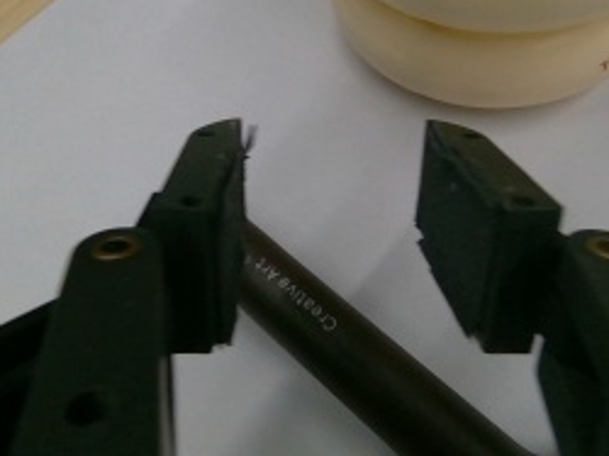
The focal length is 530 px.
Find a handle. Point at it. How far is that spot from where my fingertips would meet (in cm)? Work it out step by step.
Where the fingertips would meet: pixel (344, 173), depth: about 11.2 cm
Handle: pixel (354, 347), depth: about 11.9 cm
Ahead = object depth - fingertip depth = 11.9 - 11.2 = 0.7 cm
Right of the fingertips: about 0.3 cm
Down from the fingertips: about 3.9 cm
Distance = sqrt(ahead^2 + right^2 + down^2) = sqrt(0.7^2 + 0.3^2 + 3.9^2) = 4.0 cm
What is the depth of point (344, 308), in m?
0.126
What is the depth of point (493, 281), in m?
0.079
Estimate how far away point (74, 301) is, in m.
0.063
